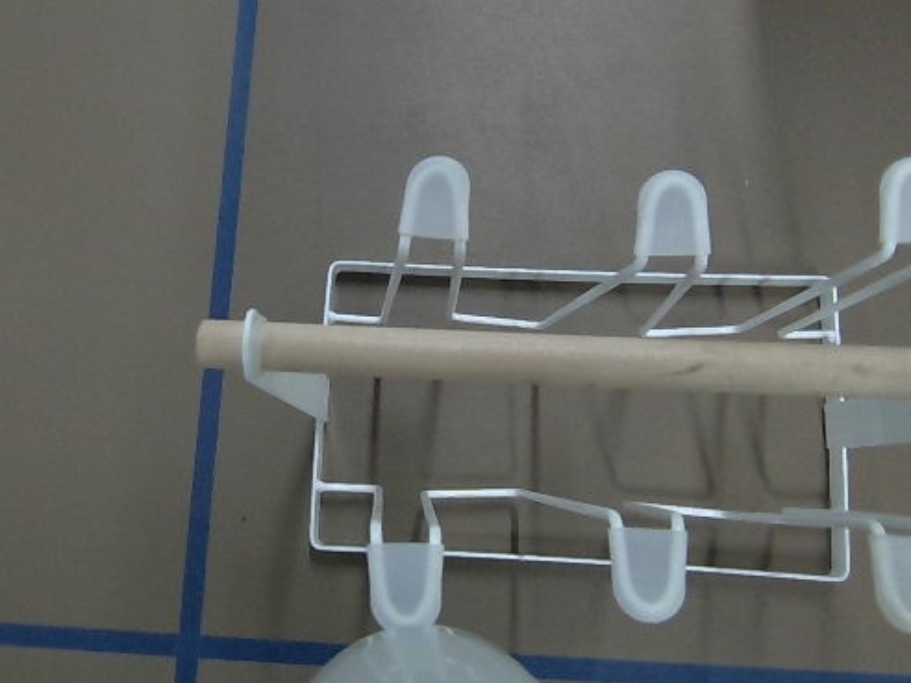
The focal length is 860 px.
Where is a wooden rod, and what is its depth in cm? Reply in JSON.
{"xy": [343, 350], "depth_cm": 22.9}
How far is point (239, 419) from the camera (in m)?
0.402
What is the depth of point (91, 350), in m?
0.414
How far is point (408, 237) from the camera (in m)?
0.254
